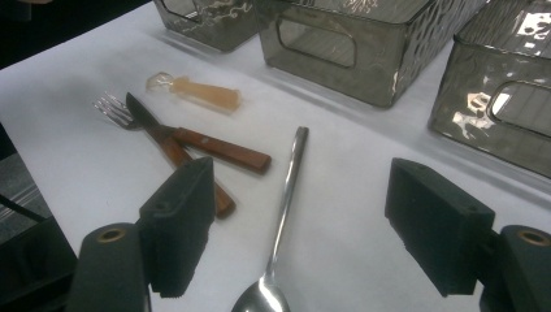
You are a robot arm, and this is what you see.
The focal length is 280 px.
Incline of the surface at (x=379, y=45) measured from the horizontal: 87 degrees
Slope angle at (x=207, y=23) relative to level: 88 degrees
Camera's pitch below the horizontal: 50 degrees
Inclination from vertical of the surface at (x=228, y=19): 1 degree
